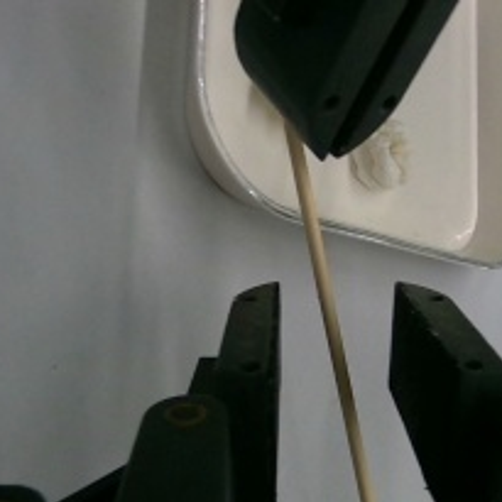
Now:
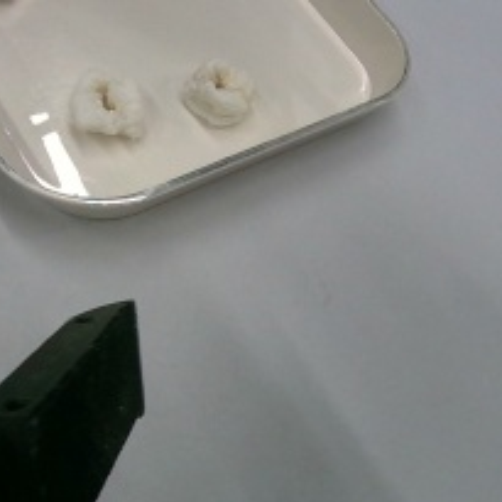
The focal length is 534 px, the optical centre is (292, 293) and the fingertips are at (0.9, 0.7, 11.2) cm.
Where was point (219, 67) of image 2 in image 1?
[402, 136]
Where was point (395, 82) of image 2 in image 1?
[495, 258]
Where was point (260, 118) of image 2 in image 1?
[391, 198]
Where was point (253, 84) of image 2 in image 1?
[412, 172]
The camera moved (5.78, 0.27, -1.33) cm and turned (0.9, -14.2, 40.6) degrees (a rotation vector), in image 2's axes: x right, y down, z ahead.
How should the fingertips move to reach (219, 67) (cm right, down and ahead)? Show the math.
Same point in image 1: (402, 136)
Lens distortion: small
With the camera's turn undone = (402, 136) rotated by (-0.9, 14.2, -40.6) degrees = (400, 55)
Disparity in x = 400 - 219 = 181 px
Pixels from centre = 400 - 292 = 108 px
Depth = (focal length * move right - pixels from centre * move ahead) / disparity = (534 * 5.78 - 108 * (-1.33)) / 181 = (3086.52 - (-143.64)) / 181 = 3230.16 / 181 = 17.8 cm
Right of the camera = (x - centre x) * depth / focal length = (219 - 292) * 17.8 / 534 = -2.4 cm
Down from the camera = (y - centre y) * depth / focal length = (67 - 293) * 17.8 / 534 = -7.5 cm
From the fingertips = (right, down, depth) - fingertips = (-2.4, -7.5, 17.8) - (0.9, 0.7, 11.2) = (-3.3, -8.2, 6.6) cm
Is that point where the fingertips would close? no
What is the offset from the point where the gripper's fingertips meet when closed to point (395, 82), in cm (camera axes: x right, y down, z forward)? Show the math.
Same point in image 1: (495, 258)
Lens distortion: small
With the camera's turn undone = (495, 258) rotated by (-0.9, 14.2, -40.6) degrees = (571, 75)
Disparity in x = 571 - 395 = 176 px
Pixels from centre = 571 - 292 = 279 px
Depth = (focal length * move right - pixels from centre * move ahead) / disparity = (534 * 5.78 - 279 * (-1.33)) / 176 = (3086.52 - (-371.07)) / 176 = 3457.59 / 176 = 19.6 cm
Right of the camera = (x - centre x) * depth / focal length = (395 - 292) * 19.6 / 534 = 3.8 cm
Down from the camera = (y - centre y) * depth / focal length = (82 - 293) * 19.6 / 534 = -7.7 cm
From the fingertips = (right, down, depth) - fingertips = (3.8, -7.7, 19.6) - (0.9, 0.7, 11.2) = (2.9, -8.4, 8.4) cm
Is that point where the fingertips would close? no
